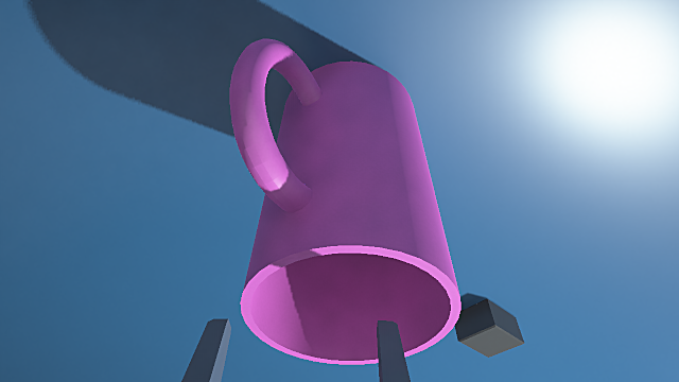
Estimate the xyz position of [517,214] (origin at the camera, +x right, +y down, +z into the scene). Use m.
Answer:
(0.112, 0.015, 0.249)

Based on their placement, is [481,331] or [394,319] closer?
[394,319]

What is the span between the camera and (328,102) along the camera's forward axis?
15.8 cm

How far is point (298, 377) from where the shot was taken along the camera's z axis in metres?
0.41

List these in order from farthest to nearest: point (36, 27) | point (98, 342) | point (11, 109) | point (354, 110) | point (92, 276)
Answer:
1. point (98, 342)
2. point (92, 276)
3. point (11, 109)
4. point (36, 27)
5. point (354, 110)

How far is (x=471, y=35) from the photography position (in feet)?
0.57

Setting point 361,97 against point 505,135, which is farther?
point 505,135

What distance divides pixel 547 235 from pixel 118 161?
0.885 feet

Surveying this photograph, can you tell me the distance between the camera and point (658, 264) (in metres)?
0.28

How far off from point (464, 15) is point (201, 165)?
15.6 centimetres

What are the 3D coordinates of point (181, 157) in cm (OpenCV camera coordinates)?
(-8.8, -1.9, 22.2)

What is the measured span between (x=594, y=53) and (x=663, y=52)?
3.1 centimetres

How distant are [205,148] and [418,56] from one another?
12.2 centimetres

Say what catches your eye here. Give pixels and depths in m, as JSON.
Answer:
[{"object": "mug", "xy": [340, 212], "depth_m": 0.110}, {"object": "block", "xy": [488, 329], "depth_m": 0.297}]

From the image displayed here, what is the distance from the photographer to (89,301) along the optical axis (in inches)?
12.72

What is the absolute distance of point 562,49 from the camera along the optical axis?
178 millimetres

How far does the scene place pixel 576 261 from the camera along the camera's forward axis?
0.28 metres

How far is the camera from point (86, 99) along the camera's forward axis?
0.20 meters
